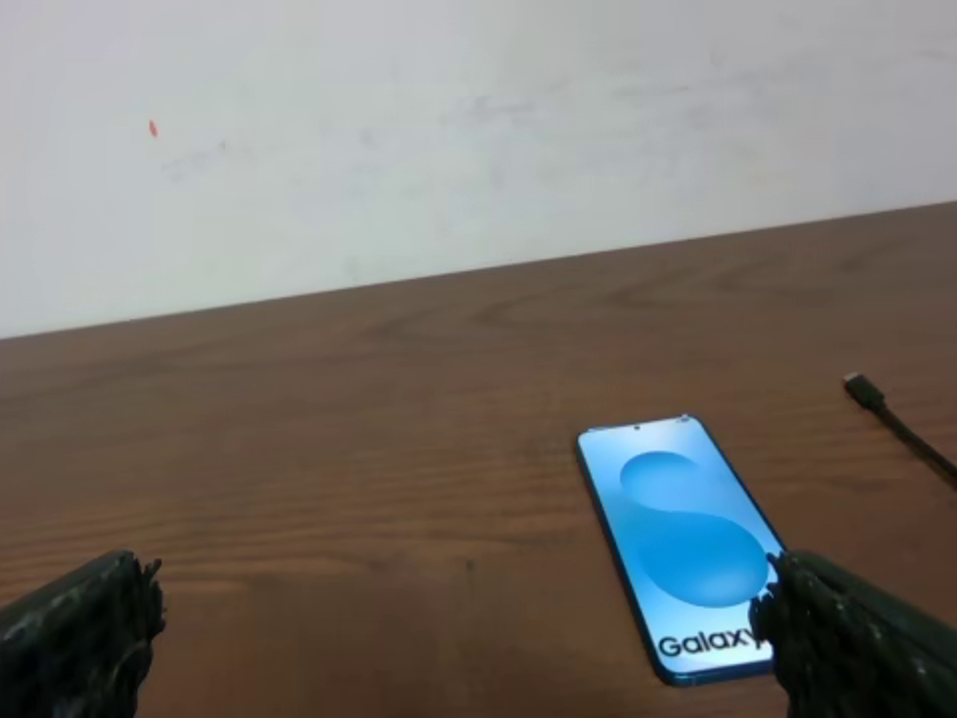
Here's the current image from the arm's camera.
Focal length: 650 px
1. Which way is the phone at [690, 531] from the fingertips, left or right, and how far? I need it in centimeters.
To line the gripper up with the phone at [690, 531], it needs to move 11.4 centimeters right.
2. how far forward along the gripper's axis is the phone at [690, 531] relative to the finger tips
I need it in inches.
Only counting the approach direction, the phone at [690, 531] is forward of the fingertip plane by 6.7 inches.
